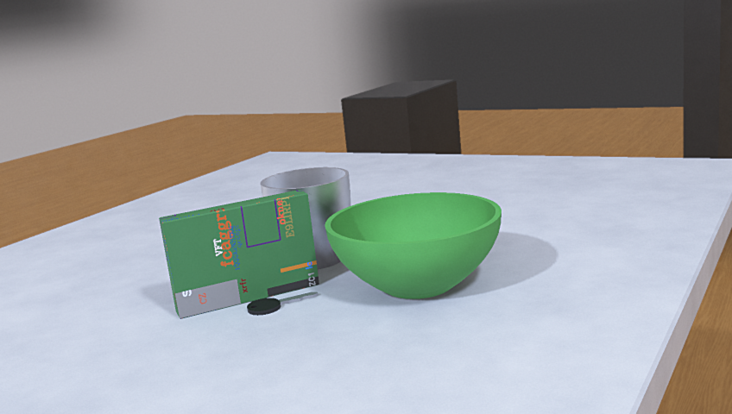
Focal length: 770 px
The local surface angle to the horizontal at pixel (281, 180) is 89°.
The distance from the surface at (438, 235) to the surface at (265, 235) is 12.9 cm.
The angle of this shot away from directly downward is 75°.
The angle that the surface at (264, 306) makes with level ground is 2°.
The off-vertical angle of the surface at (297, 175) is 2°.
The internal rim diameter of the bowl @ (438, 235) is 11.3 cm.
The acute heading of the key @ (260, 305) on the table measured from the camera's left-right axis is 12°.
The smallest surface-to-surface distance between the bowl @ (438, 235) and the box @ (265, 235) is 1.4 cm.
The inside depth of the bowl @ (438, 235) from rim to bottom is 4.8 cm.
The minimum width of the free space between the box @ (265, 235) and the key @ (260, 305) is 0.6 cm.
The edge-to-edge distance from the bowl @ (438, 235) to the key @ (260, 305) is 3.0 cm.
